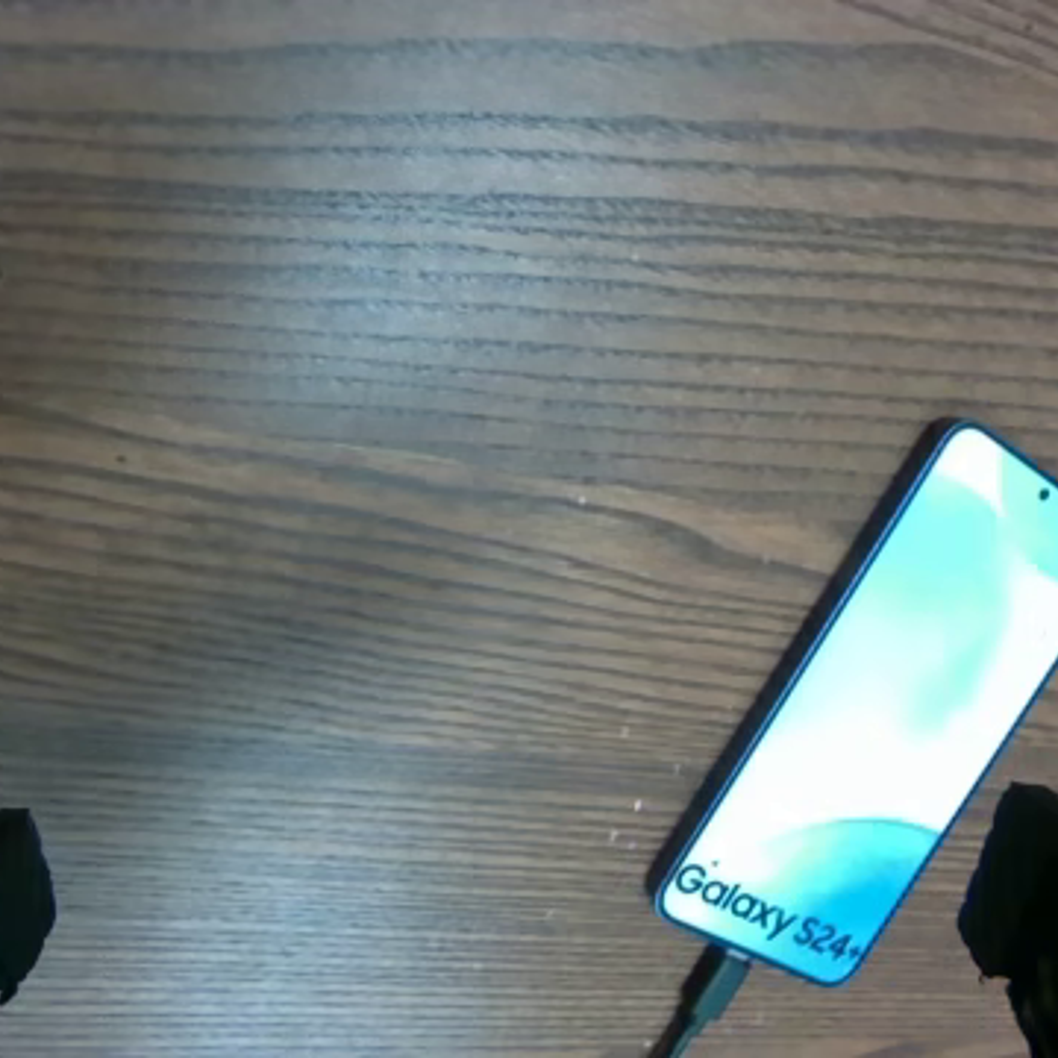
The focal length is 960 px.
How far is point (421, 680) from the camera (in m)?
0.235
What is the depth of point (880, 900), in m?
0.275
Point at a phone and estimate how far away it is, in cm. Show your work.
Pixel: (985, 559)
Opposite edges: (730, 947), (1041, 472)
Size in pixels = √((1041 - 730)² + (947 - 472)²) = 568 px
True size ≈ 15.5 cm
Distance from the camera = focal length · true size / size in pixels = 960 · 15.5 / 568 = 26.2 cm
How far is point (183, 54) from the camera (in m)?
0.190
